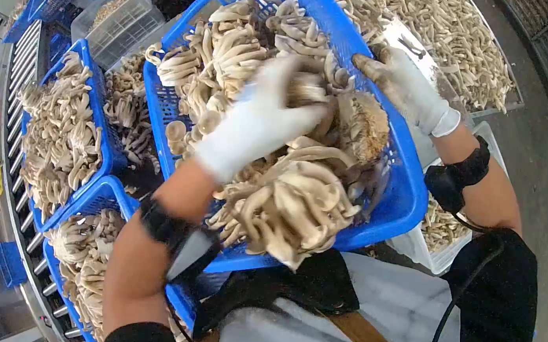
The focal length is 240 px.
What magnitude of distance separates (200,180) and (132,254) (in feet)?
0.36

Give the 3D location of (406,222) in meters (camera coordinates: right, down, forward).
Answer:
(0.179, 0.068, 0.285)

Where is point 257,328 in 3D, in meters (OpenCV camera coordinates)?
(-0.015, 0.166, 0.215)

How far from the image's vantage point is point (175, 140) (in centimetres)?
35.1

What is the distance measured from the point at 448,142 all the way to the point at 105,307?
451 millimetres

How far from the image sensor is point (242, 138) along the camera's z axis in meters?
0.23

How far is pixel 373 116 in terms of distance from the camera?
0.28m

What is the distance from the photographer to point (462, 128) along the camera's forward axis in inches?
8.96

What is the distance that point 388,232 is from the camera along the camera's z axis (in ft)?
0.97

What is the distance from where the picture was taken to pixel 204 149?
0.23 meters

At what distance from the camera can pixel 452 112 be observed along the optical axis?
0.741 ft

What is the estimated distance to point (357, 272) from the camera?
245 mm

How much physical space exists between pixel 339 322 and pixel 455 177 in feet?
0.73

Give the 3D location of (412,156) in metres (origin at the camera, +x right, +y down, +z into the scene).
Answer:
(0.179, -0.018, 0.274)

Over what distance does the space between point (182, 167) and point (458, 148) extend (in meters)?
0.32

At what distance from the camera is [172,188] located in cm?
22.3
